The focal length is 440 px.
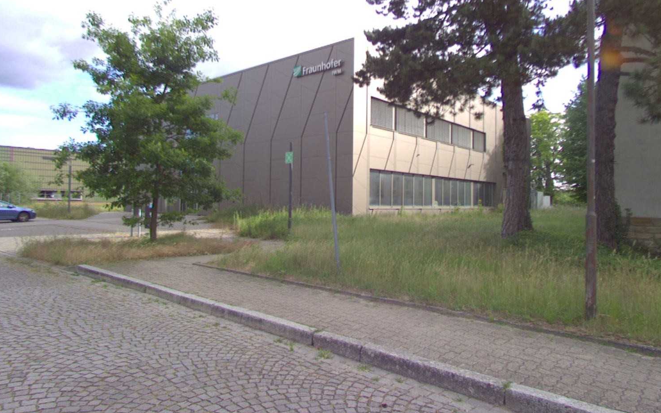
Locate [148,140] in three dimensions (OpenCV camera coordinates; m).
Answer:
(-4.69, -1.66, 11.41)

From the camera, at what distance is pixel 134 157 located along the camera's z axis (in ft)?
37.5

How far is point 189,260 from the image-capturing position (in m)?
10.4

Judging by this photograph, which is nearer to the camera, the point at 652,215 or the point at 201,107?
the point at 201,107

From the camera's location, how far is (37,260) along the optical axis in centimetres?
1175

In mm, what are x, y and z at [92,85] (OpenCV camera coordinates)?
(-6149, -3048, 11364)

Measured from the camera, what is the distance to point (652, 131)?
1508cm

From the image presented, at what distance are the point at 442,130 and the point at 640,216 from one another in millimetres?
17379

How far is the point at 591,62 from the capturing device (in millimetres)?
4915

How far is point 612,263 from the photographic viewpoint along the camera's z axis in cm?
835

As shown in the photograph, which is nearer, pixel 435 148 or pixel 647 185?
pixel 647 185

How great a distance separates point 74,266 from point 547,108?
35.4 ft

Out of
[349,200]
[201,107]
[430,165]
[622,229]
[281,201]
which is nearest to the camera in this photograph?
[201,107]

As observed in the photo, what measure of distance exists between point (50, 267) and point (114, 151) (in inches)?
142

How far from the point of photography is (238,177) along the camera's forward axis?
30.2 m

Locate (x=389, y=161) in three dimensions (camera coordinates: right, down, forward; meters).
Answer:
(3.48, -2.62, 26.33)

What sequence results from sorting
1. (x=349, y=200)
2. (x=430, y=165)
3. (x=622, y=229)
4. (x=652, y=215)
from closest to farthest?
(x=622, y=229) → (x=652, y=215) → (x=349, y=200) → (x=430, y=165)

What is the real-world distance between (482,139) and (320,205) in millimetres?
18846

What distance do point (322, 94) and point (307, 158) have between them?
370 cm

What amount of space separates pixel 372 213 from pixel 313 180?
3.87 m

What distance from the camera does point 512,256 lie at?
9612 mm

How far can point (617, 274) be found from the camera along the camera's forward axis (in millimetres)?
7884

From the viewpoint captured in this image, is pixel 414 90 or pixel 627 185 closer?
pixel 414 90
